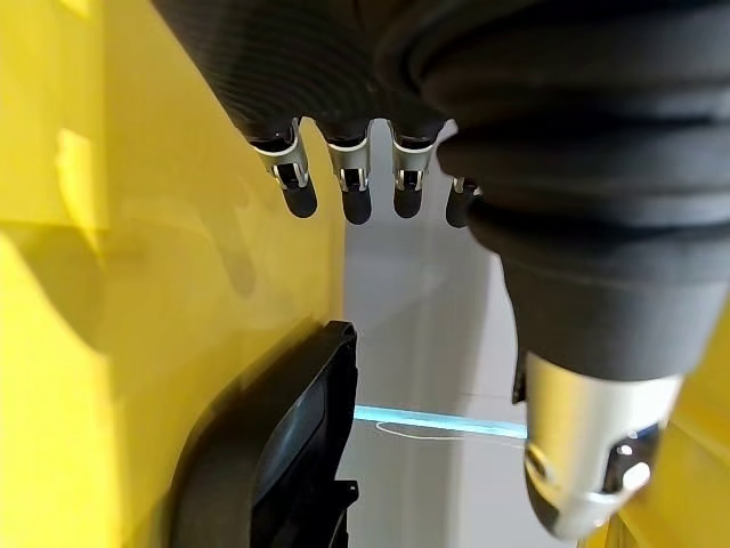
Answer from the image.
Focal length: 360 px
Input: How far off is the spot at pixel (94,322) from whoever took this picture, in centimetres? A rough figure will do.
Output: Depth: 12 centimetres.
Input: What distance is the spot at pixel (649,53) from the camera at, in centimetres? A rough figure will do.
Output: That's 4 centimetres.
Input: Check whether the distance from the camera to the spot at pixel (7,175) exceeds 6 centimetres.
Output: yes
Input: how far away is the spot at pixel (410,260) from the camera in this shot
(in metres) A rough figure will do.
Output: 0.61 metres.
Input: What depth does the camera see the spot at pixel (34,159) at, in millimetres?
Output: I'd estimate 98 millimetres.
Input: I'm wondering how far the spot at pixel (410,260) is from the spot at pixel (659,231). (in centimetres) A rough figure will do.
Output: About 56 centimetres apart.
